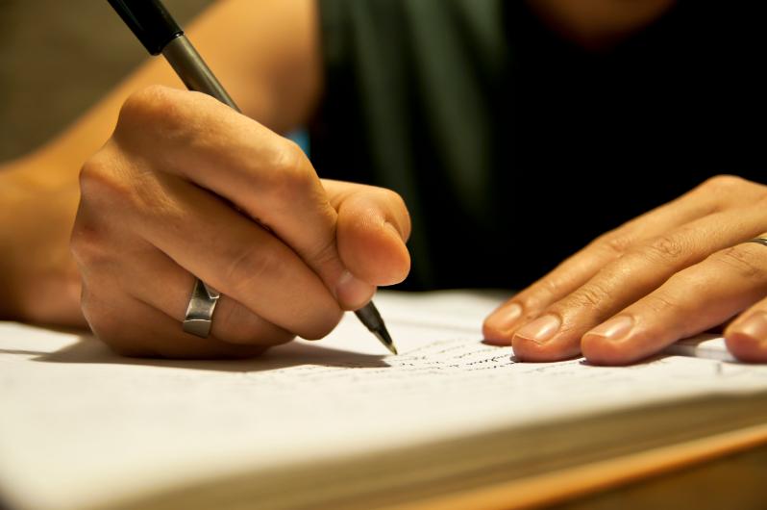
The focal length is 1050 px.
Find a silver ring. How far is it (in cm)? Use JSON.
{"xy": [201, 309], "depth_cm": 33.5}
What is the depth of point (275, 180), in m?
0.311
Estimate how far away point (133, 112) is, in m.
0.331
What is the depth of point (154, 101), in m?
0.326
